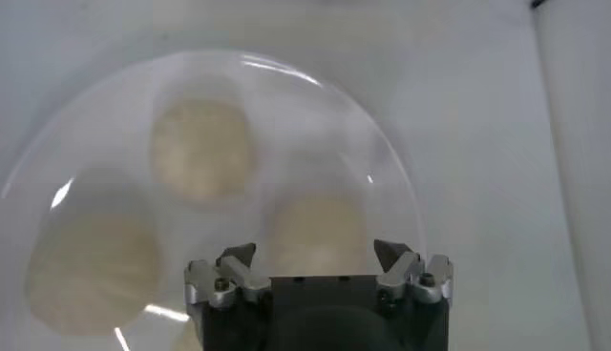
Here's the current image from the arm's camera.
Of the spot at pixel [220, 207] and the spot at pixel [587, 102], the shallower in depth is the spot at pixel [220, 207].
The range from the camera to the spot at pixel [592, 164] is 0.304 meters.
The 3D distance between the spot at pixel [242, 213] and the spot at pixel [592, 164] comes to 0.337 meters.
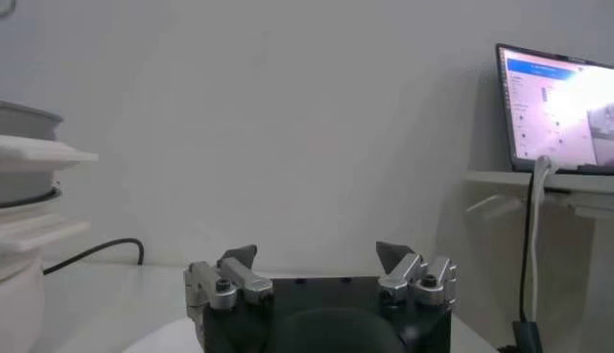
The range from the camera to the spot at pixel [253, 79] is 0.555 meters.
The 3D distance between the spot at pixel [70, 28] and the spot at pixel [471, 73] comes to 0.725 meters.
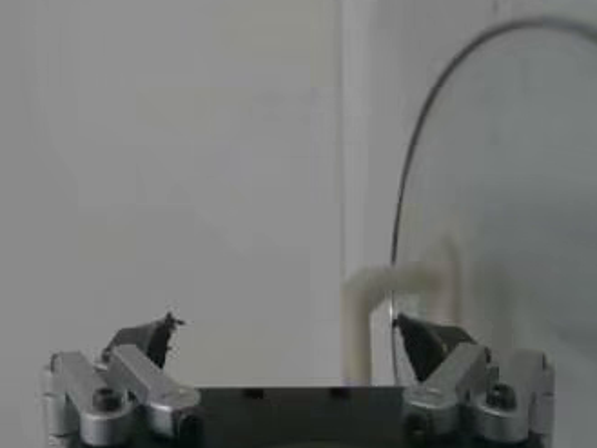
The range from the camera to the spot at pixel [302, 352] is 0.573 meters.
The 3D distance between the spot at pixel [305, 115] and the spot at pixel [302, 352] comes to 0.222 meters.
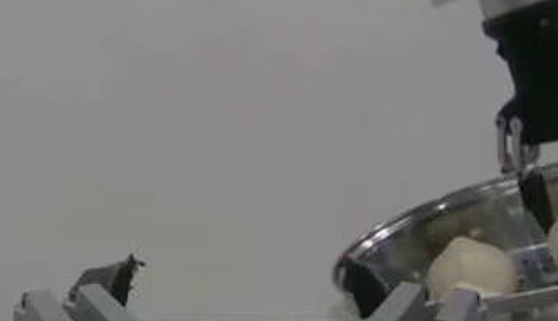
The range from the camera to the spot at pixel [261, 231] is 0.707 meters.
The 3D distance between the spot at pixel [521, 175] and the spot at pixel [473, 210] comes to 0.082 meters.
